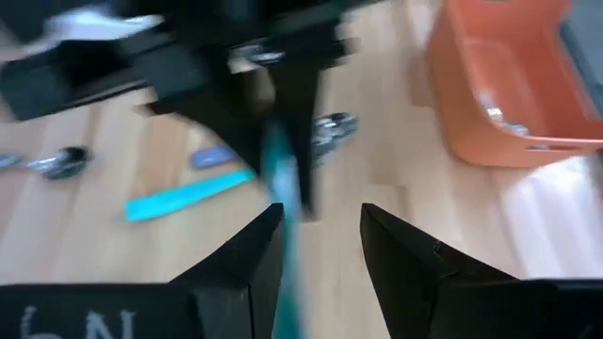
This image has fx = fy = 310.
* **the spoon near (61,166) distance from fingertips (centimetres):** 27.1
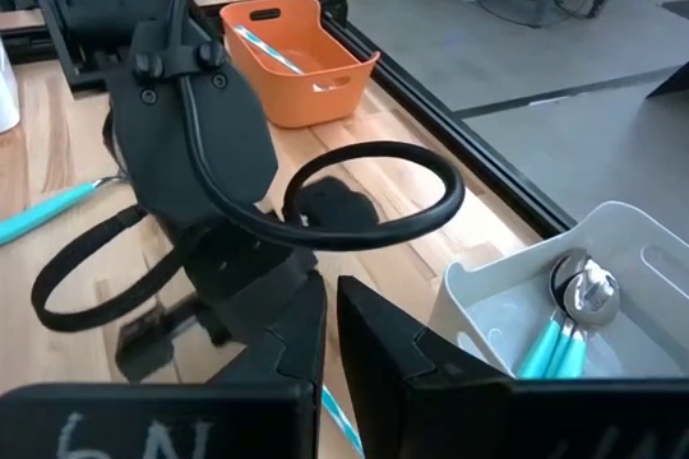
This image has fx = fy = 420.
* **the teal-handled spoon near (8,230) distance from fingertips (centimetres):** 36.5
